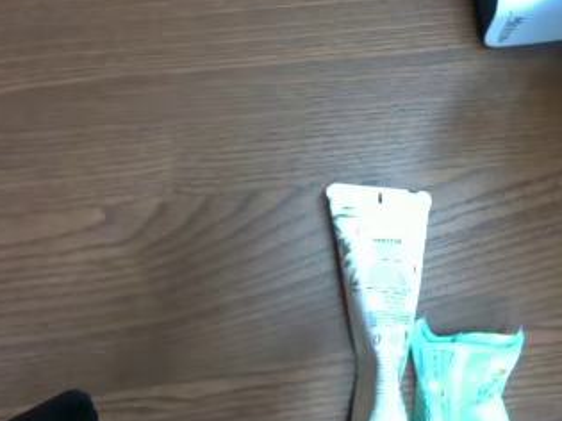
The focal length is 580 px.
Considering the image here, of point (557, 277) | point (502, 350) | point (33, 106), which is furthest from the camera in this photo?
point (33, 106)

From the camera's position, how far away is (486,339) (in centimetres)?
37.1

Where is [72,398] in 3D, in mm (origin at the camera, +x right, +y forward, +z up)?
(-32, 98, -30)

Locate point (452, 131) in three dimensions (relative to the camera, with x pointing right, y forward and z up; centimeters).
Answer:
(12.7, 41.7, 5.9)

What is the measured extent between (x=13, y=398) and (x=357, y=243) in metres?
0.24

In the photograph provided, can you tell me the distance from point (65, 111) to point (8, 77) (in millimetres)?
43

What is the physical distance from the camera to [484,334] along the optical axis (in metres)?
0.37

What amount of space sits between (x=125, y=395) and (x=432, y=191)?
0.823 ft

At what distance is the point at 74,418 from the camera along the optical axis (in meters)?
0.10

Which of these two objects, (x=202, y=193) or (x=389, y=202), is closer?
(x=389, y=202)

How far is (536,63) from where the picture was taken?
1.377 ft

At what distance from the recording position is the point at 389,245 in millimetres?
375

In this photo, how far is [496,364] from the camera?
1.206 feet

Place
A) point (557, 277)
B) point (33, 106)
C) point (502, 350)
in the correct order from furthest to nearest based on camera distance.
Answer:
point (33, 106) → point (557, 277) → point (502, 350)

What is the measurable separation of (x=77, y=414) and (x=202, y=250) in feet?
1.04

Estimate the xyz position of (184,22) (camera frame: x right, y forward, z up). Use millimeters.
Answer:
(-66, 432, 133)

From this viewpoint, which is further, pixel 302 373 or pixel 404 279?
pixel 302 373

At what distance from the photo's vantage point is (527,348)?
0.40 m

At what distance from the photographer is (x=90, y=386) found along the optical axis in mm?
408

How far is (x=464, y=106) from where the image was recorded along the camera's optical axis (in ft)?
1.37

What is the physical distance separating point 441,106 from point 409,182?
0.06 meters

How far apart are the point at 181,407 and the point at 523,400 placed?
24.0cm

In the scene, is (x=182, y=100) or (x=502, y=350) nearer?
(x=502, y=350)
